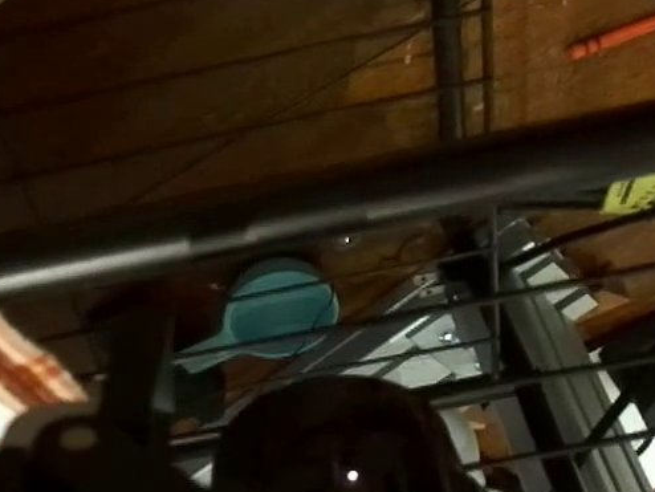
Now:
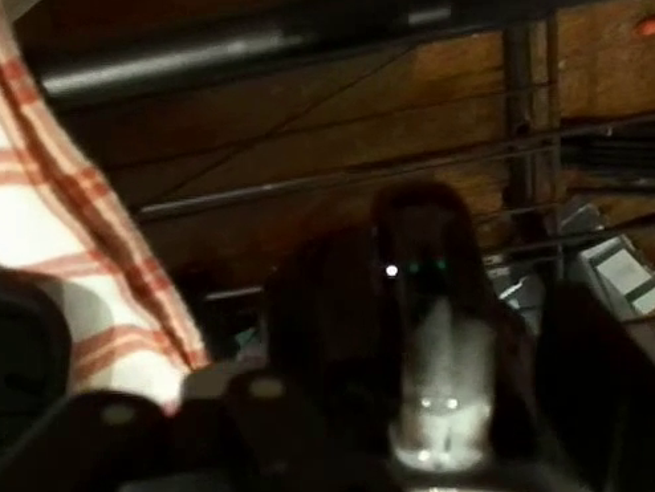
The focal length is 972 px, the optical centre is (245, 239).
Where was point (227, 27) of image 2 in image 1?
[168, 226]
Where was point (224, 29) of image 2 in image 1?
[166, 228]
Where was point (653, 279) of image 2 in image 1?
[581, 288]
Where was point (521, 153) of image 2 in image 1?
hidden
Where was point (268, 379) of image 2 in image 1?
on the gripper
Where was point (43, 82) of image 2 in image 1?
out of view
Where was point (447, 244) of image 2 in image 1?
[412, 481]
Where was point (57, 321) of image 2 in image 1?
out of view
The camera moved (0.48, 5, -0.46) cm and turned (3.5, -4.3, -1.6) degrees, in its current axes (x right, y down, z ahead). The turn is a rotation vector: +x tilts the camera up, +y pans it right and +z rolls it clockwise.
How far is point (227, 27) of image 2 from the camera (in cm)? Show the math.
Match in image 1: (168, 226)
Lens distortion: small
With the camera's turn undone = (168, 226) rotated by (-3.5, 4.3, 1.6) degrees = (241, 284)
Shift in y = 284 − 27 = 257 px
Pixels from centre = 284 − 239 = 45 px
Depth = (focal length × move down − pixels from centre × move ahead) ÷ shift = (972 × 5 − 45 × (-0.46)) ÷ 257 = (4860 − (-20.7)) ÷ 257 = 4880.7 ÷ 257 = 19.0 cm
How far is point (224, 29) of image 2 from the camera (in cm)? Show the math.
Match in image 1: (166, 228)
Lens distortion: small
With the camera's turn undone = (166, 228) rotated by (-3.5, 4.3, 1.6) degrees = (239, 286)
Shift in y = 286 − 29 = 257 px
Pixels from centre = 286 − 239 = 47 px
Depth = (focal length × move down − pixels from centre × move ahead) ÷ shift = (972 × 5 − 47 × (-0.46)) ÷ 257 = (4860 − (-21.62)) ÷ 257 = 4881.62 ÷ 257 = 19.0 cm
